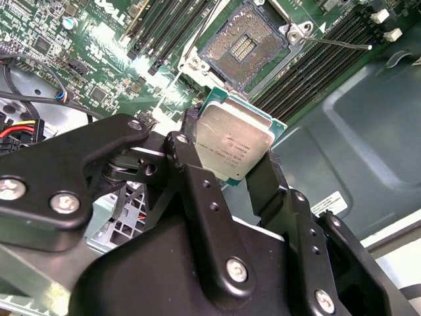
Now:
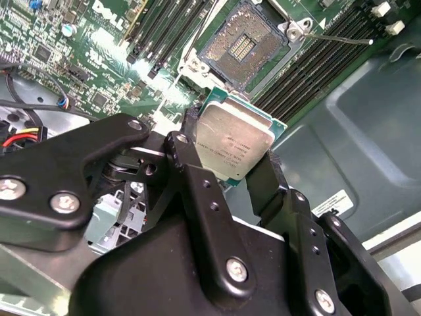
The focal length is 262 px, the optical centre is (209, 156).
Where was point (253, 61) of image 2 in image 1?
[253, 62]
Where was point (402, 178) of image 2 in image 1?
[396, 182]
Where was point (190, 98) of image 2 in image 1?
[189, 96]
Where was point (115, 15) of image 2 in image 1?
[117, 10]
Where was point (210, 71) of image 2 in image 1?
[210, 70]
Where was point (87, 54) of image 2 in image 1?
[88, 48]
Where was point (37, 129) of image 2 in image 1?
[34, 121]
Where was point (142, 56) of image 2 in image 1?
[143, 52]
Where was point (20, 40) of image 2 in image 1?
[20, 31]
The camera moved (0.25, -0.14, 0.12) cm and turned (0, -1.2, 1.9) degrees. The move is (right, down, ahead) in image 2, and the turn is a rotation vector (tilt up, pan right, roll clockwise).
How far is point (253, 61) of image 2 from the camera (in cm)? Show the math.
Match in image 1: (253, 62)
Lens distortion: small
Corrected for the turn = (253, 62) rotated by (0, 1.2, -1.9) degrees = (256, 60)
Parallax in x = 256 - 253 = 3 px, too small to triangulate
Depth: about 22.4 cm
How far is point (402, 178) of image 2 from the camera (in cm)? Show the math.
Match in image 1: (396, 182)
Lens distortion: small
Corrected for the turn = (396, 182) rotated by (0, 1.2, -1.9) degrees = (405, 176)
Parallax in x = 405 - 402 = 3 px, too small to triangulate
Depth: about 15.0 cm
